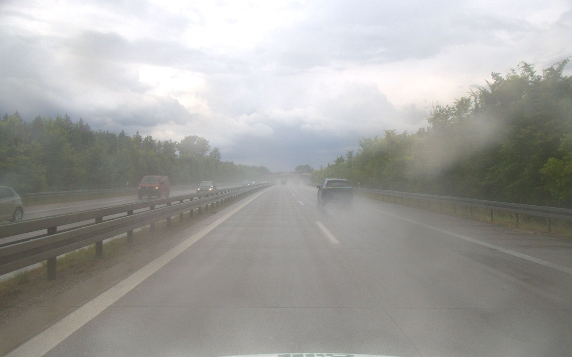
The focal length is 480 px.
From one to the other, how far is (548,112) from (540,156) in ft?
5.82

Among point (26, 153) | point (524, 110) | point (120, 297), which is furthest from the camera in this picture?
point (26, 153)

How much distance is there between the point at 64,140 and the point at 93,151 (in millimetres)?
10536

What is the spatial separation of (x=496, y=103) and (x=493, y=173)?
3.55 m

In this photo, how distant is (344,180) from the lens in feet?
81.8

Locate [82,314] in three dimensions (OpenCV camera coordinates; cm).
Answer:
(-235, 150, 545)

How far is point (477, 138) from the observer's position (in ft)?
82.0

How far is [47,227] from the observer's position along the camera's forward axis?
280 inches

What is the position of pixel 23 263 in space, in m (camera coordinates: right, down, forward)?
(-3.26, 1.02, 5.88)

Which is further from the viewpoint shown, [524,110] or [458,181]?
[458,181]

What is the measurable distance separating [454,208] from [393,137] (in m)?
20.6

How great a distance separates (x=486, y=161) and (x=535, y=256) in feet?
57.3

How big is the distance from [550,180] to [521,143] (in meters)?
3.37

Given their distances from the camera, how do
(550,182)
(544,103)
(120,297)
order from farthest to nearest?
(544,103)
(550,182)
(120,297)

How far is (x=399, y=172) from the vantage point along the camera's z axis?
147 ft

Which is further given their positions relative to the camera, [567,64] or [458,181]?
[458,181]

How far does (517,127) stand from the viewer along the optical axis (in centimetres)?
2243

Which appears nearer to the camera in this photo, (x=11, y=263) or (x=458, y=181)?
(x=11, y=263)

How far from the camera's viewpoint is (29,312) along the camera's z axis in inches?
217

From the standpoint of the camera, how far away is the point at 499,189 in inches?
978

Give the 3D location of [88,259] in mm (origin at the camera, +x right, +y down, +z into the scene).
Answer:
(-3917, 1558, 9345)

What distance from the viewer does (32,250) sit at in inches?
245

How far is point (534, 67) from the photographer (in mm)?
21839
